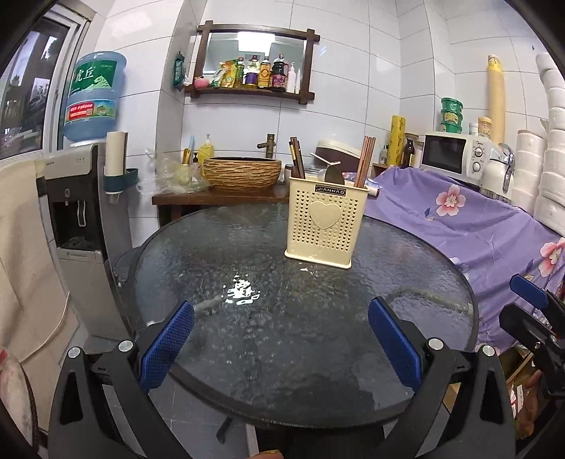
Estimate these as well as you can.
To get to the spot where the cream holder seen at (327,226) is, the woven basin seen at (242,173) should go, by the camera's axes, 0.25 m right, 0.25 m down and 0.49 m back.
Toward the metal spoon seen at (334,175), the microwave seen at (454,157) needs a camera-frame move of 0.78 m left, 0.29 m down and 0.41 m back.
